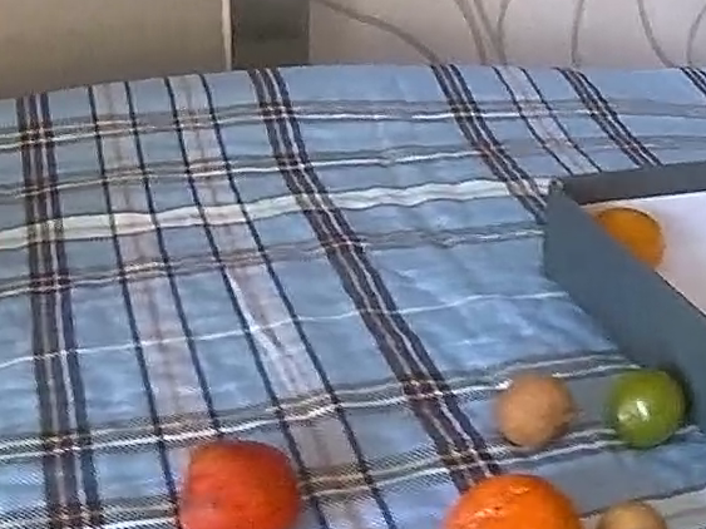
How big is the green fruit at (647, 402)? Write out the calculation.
Real size ≈ 2.7 cm
Edges: (647, 369), (647, 448)
Size in the image = 448 - 369 = 79 px
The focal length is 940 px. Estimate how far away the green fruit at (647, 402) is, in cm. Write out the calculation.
Depth = focal length × real size / size in the image = 940 × 2.7 / 79 = 32.1 cm
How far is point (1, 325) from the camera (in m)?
0.361
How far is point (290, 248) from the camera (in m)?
0.406
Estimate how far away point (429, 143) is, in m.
0.486
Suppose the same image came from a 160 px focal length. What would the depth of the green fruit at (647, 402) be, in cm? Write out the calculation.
Depth = focal length × real size / size in the image = 160 × 2.7 / 79 = 5.5 cm
